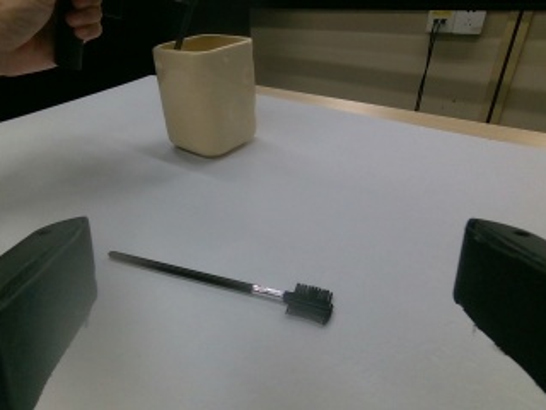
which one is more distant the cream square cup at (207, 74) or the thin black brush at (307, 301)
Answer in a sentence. Checking the cream square cup at (207, 74) against the thin black brush at (307, 301), the farther from the camera turns out to be the cream square cup.
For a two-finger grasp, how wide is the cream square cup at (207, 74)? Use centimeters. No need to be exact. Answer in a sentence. A grasp on the cream square cup at (207, 74) requires a jaw opening of about 10 centimeters.
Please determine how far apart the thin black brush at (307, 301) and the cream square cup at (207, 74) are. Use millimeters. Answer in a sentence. The distance from the thin black brush at (307, 301) to the cream square cup at (207, 74) is 230 millimeters.
